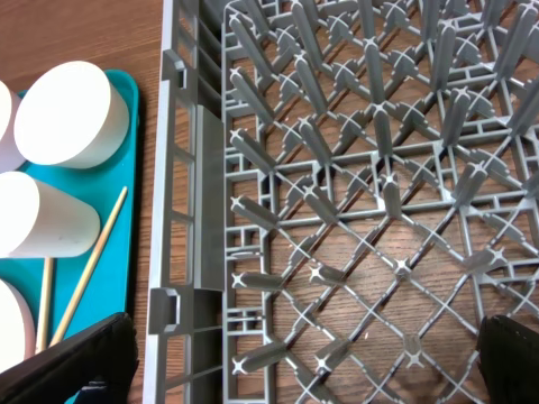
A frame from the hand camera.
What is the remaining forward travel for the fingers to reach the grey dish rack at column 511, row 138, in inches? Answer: Around 8.5 in
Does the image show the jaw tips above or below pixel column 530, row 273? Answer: Below
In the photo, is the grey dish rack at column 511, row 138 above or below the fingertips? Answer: Above
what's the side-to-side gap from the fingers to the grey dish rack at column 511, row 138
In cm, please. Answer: Right 16.3 cm
